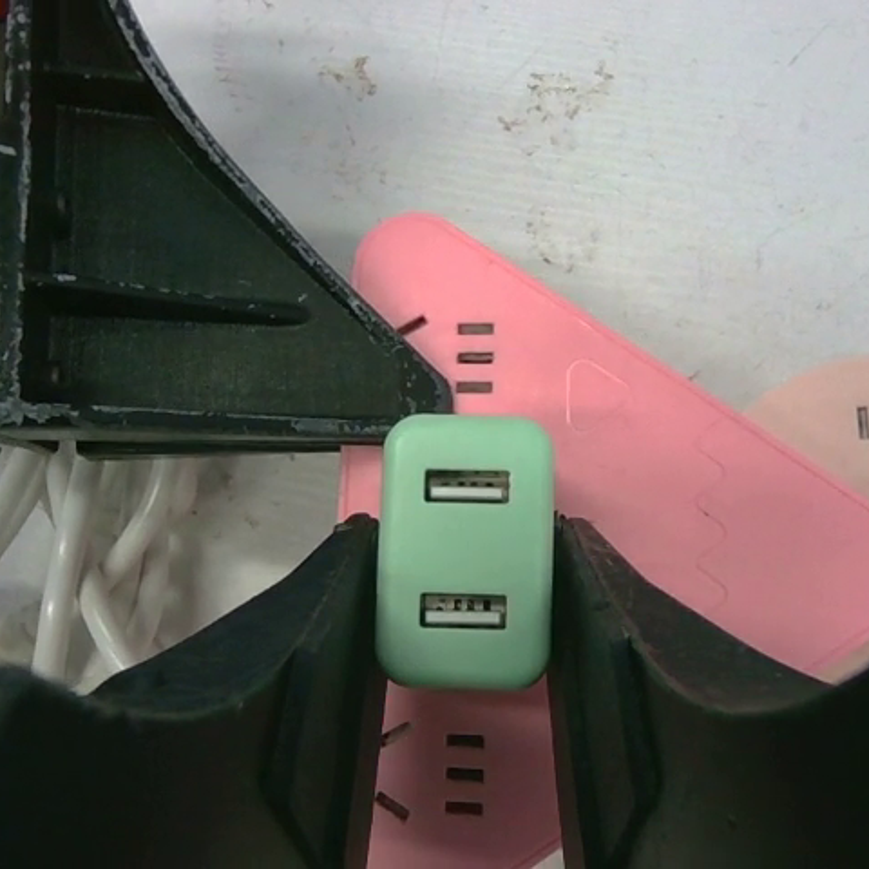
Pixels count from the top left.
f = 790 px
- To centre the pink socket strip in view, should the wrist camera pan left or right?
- Right
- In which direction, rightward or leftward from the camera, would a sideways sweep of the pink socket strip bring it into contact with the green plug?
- Leftward
